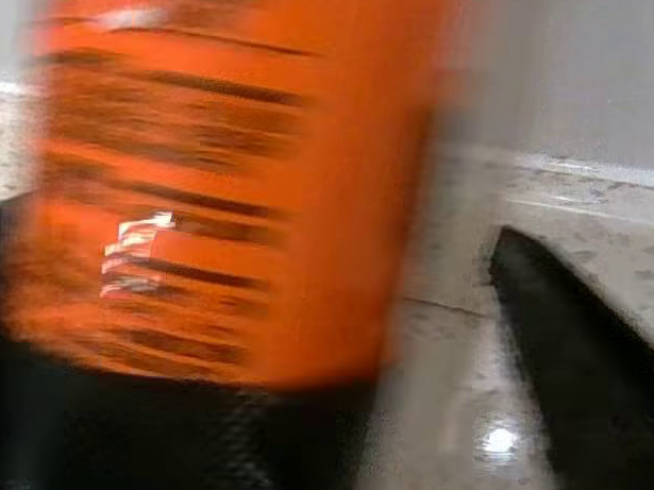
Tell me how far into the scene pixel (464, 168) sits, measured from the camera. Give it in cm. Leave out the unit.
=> 18.7
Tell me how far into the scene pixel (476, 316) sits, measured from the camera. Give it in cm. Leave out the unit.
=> 19.0
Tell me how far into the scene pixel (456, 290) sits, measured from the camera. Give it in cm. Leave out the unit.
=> 18.7
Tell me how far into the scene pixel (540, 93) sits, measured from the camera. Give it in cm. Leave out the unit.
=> 17.2
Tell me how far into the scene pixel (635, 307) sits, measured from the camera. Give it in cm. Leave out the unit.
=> 18.0
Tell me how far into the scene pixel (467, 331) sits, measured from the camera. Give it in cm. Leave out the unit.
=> 18.6
